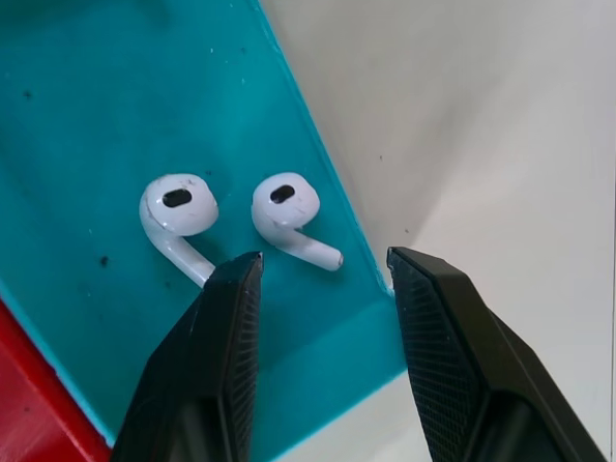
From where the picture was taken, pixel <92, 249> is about 4.2 in away.
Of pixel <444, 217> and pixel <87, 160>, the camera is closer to pixel <87, 160>.
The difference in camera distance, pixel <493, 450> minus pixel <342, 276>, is -2.7 in.
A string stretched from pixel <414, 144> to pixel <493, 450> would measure 4.2 in.
